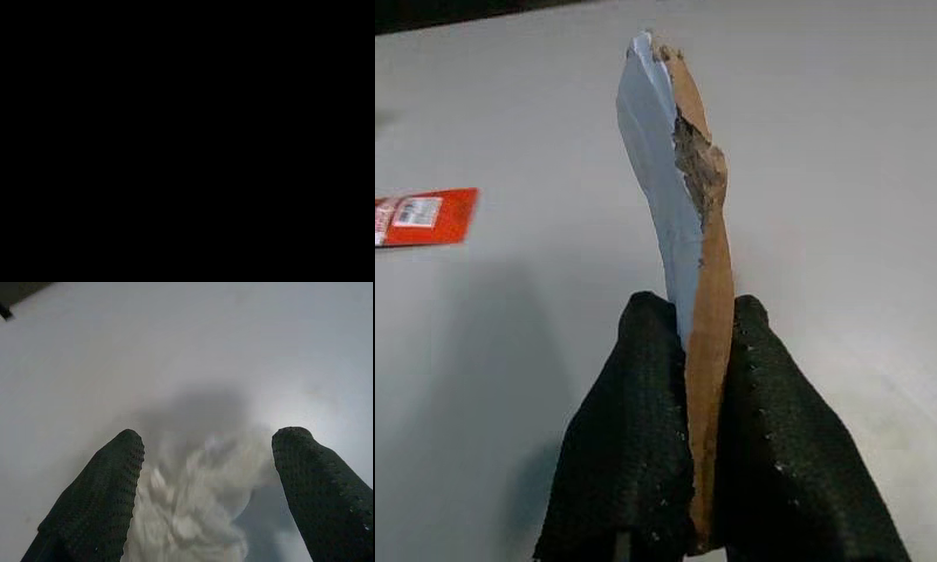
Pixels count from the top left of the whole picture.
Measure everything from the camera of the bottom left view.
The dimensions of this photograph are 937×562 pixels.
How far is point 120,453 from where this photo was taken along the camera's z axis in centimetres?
7.9

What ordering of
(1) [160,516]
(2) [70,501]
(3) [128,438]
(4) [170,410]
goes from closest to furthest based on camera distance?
(2) [70,501]
(3) [128,438]
(1) [160,516]
(4) [170,410]

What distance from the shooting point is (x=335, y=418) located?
141mm

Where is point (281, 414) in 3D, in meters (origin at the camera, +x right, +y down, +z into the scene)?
(0.058, -0.006, 0.147)

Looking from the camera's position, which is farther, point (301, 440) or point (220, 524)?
point (220, 524)

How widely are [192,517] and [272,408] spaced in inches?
3.35

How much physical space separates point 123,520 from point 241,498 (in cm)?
5.9

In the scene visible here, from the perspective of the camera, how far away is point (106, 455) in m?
0.076

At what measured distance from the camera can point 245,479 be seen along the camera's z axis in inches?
4.63

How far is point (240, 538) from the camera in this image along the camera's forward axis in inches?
4.14

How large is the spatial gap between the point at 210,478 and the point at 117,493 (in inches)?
2.34

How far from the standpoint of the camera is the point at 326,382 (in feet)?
0.508

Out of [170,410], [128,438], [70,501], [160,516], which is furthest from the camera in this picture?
[170,410]

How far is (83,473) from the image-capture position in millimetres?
70

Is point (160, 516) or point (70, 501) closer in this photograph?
point (70, 501)

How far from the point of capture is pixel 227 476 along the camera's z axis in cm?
12.0

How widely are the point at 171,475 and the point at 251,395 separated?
0.077 metres

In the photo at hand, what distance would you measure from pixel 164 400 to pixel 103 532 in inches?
4.51

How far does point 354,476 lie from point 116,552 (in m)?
0.071

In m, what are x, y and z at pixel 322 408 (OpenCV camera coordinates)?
(0.083, -0.010, 0.146)

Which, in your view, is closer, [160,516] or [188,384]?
[160,516]

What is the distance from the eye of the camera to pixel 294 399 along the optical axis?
15.2 cm

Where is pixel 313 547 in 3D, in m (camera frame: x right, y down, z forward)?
(0.037, 0.036, 0.070)
